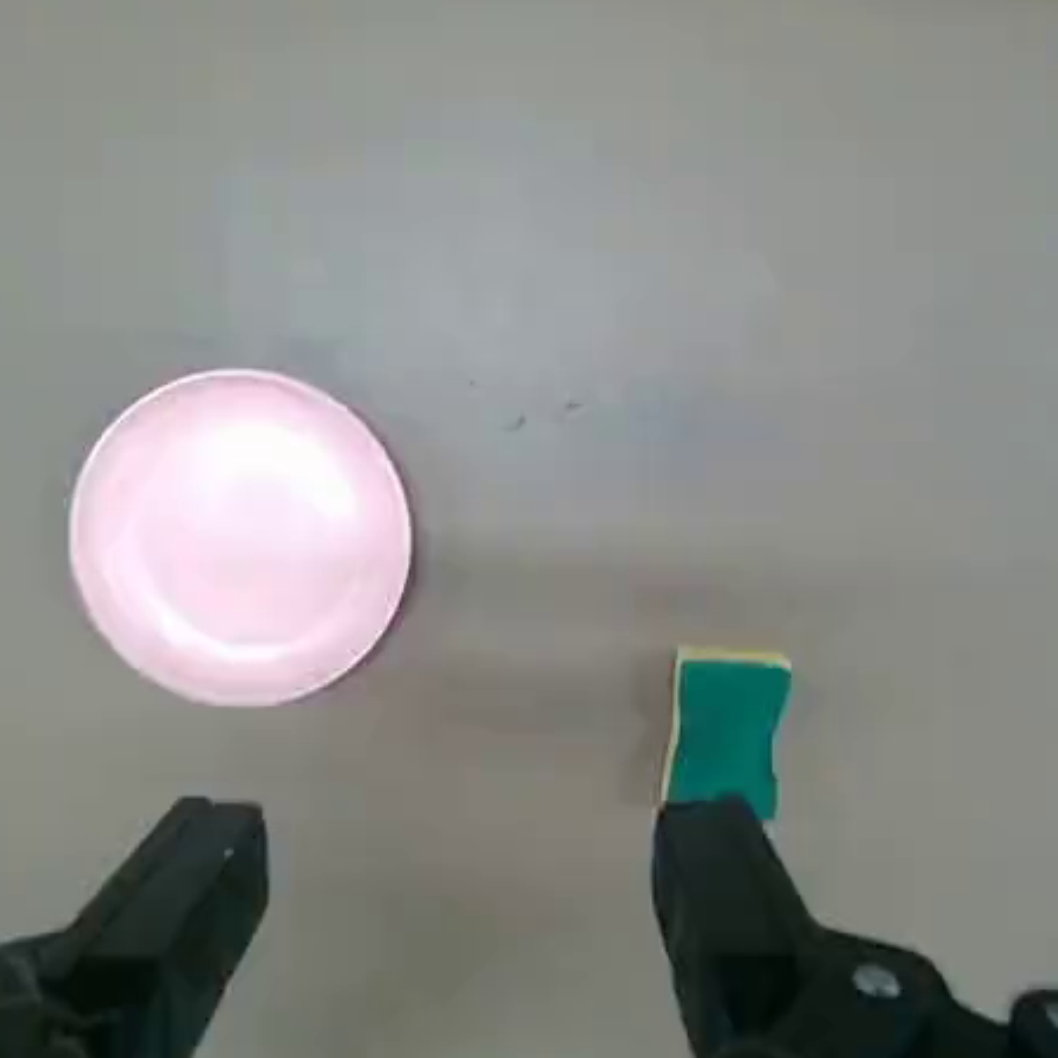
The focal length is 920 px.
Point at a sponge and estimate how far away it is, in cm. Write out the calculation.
Position in the image: (723, 730)
Edge pixels: (670, 725), (778, 738)
Apparent size = √((778 − 670)² + (738 − 725)²) = 109 px
Physical size ≈ 6.6 cm
Depth = focal length × physical size ÷ apparent size = 920 × 6.6 ÷ 109 = 55.7 cm
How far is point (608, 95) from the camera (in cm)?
53.0
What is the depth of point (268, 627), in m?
0.560
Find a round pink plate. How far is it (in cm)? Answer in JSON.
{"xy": [242, 539], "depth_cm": 55.5}
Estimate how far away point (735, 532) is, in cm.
56.4
